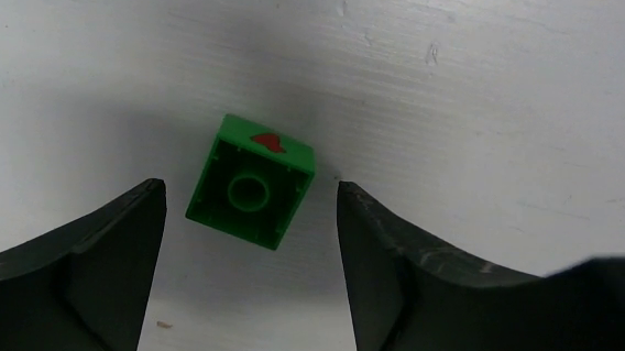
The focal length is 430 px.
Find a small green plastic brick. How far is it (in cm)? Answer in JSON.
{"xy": [256, 176], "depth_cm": 13.2}
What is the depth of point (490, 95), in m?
0.140
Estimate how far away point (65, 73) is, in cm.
14.7
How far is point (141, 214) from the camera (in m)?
0.123
